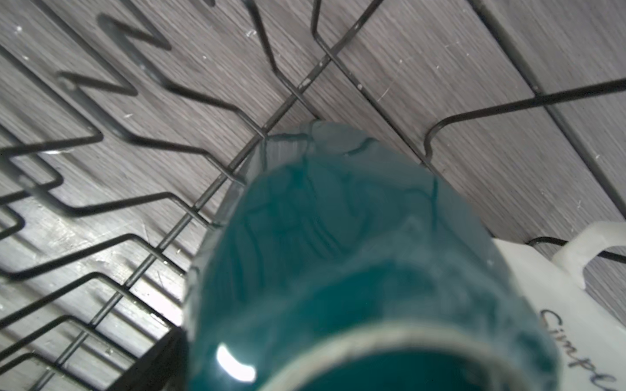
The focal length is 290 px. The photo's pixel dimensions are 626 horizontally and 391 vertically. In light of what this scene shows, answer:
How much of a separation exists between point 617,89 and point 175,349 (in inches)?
6.23

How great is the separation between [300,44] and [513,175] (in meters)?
0.163

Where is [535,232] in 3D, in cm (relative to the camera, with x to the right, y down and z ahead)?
(16.0, 2.4, 20.6)

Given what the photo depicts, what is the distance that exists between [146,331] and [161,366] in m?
0.125

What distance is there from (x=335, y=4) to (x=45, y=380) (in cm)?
26.4

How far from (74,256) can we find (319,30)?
181mm

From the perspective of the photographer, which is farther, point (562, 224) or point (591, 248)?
point (562, 224)

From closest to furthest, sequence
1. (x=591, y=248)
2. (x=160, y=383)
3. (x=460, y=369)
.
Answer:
(x=460, y=369) < (x=160, y=383) < (x=591, y=248)

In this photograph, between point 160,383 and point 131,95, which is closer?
point 160,383

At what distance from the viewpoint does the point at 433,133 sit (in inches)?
7.02

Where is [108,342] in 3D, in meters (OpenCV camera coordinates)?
(-0.120, 0.080, 0.183)

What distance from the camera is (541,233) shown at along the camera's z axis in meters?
0.207

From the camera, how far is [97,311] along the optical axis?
0.179 metres

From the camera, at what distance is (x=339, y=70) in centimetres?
16.5

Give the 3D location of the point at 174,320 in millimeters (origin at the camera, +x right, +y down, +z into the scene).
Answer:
(-83, 70, 186)

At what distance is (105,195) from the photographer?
16.4cm

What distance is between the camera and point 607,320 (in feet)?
0.372

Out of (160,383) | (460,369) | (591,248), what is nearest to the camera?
(460,369)

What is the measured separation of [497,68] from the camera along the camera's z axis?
17.7 centimetres

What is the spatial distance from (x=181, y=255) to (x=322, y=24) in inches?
5.86

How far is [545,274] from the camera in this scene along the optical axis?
0.136 m

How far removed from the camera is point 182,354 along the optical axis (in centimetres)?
9.0
